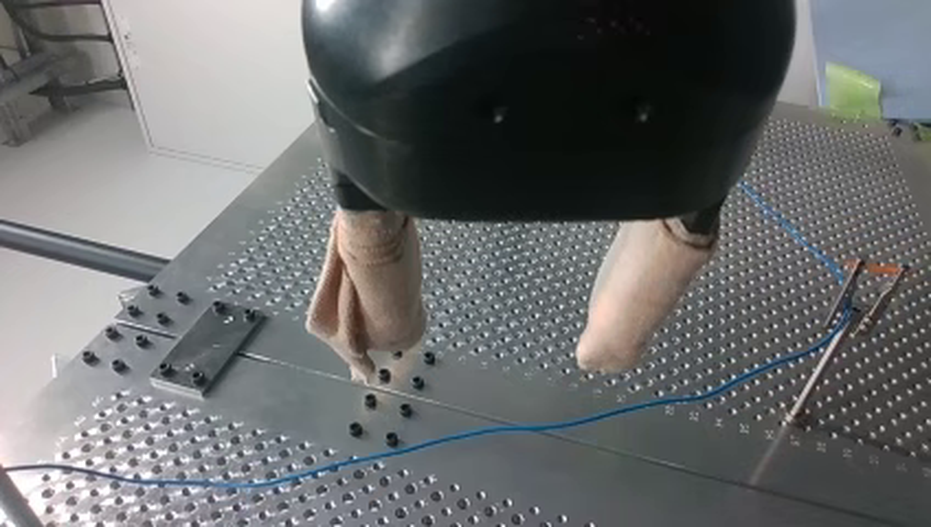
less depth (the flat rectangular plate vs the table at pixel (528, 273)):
the flat rectangular plate
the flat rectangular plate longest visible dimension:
9.9 cm
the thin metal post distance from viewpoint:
53.3 cm
